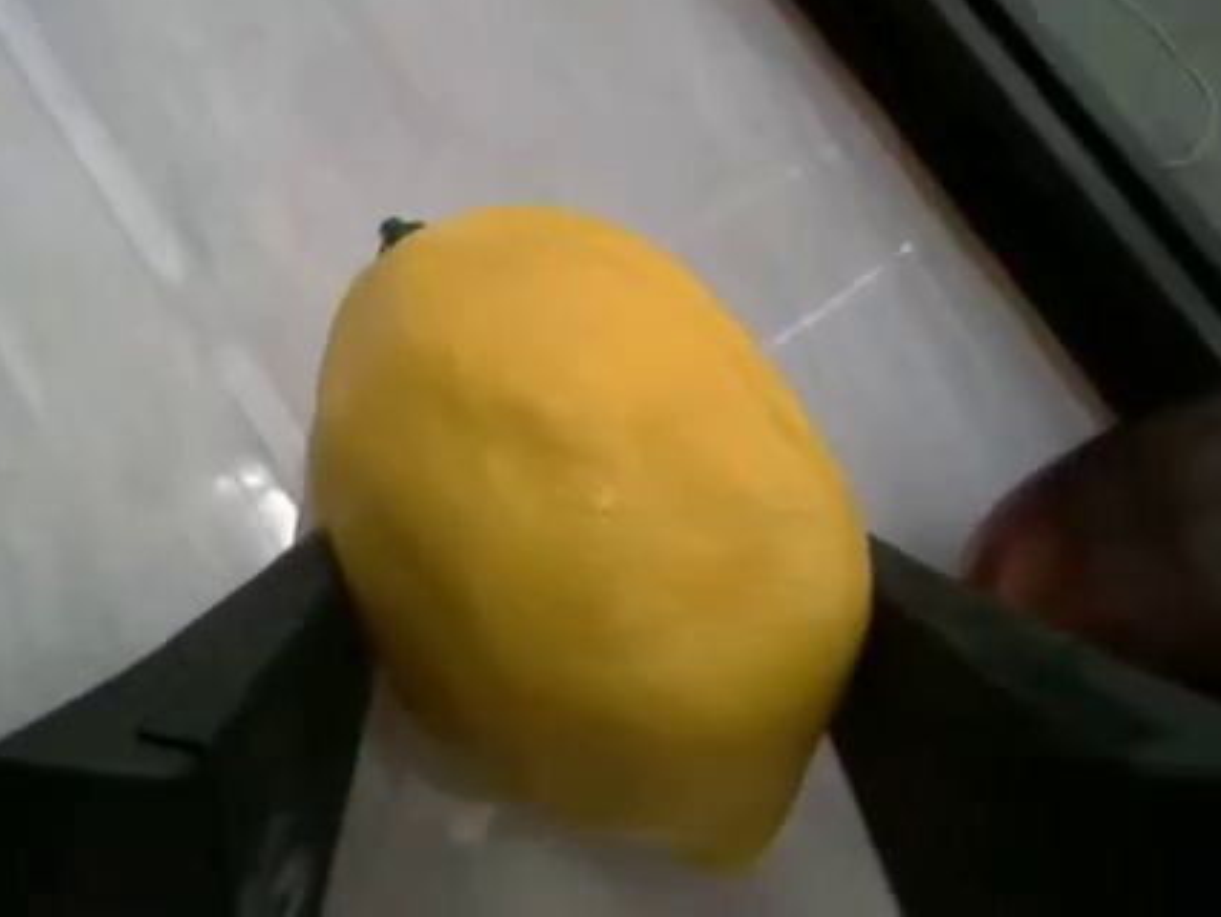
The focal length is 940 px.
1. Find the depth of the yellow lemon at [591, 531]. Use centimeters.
The depth is 7.9 cm.
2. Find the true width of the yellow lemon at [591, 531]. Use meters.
I'd put it at 0.056 m.
